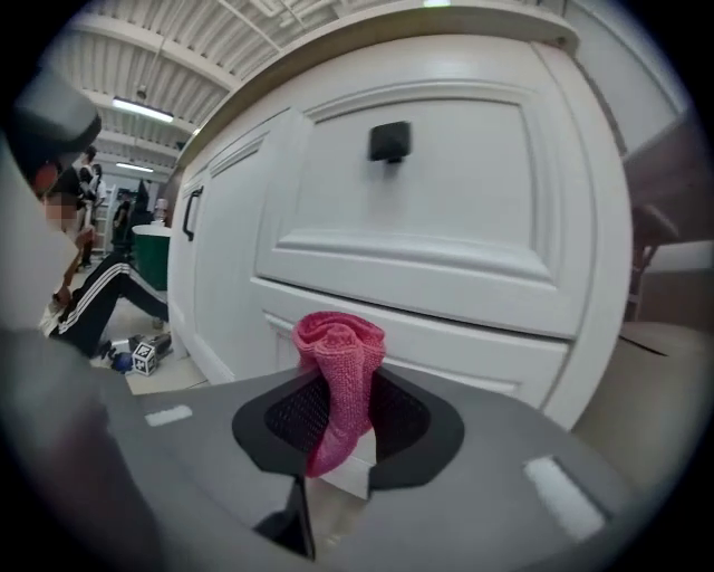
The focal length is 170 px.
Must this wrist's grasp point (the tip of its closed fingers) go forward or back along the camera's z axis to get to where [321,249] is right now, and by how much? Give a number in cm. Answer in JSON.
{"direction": "forward", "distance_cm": 2.7}

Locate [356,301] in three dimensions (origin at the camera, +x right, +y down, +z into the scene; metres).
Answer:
(0.001, 0.014, 0.125)

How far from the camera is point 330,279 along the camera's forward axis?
0.131 meters

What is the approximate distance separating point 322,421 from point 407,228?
133 millimetres

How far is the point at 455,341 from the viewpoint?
0.313 feet

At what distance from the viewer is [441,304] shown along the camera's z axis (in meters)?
0.098

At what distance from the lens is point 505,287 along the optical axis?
0.263 ft

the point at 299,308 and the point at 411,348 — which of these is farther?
the point at 299,308

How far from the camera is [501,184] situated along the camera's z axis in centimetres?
7.9

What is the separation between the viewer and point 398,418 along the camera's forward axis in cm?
6.6

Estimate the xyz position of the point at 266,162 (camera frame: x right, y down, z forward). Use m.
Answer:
(-0.109, -0.146, 0.167)

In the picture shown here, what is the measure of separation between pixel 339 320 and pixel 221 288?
0.741 ft

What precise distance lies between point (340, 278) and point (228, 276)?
18.7 cm

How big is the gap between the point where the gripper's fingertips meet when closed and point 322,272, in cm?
6.9

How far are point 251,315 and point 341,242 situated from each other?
0.479 ft

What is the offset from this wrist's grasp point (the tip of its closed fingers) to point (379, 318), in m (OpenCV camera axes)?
(0.024, -0.027, 0.008)

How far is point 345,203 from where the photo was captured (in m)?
0.127

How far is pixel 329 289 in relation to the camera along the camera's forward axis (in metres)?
0.131

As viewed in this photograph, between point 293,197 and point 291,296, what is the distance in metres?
0.095

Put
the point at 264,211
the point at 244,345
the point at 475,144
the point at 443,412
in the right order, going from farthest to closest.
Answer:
the point at 244,345
the point at 264,211
the point at 475,144
the point at 443,412

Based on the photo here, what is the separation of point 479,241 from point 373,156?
90 millimetres

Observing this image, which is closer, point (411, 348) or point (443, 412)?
point (443, 412)

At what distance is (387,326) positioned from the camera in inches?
4.46

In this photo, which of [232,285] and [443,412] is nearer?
[443,412]

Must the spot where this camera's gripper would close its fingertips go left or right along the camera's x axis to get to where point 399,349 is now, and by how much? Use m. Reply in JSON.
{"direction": "right", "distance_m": 0.038}

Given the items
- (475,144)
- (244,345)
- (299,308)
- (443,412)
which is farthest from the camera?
(244,345)

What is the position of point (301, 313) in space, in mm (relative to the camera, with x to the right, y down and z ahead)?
(-47, 28, 144)
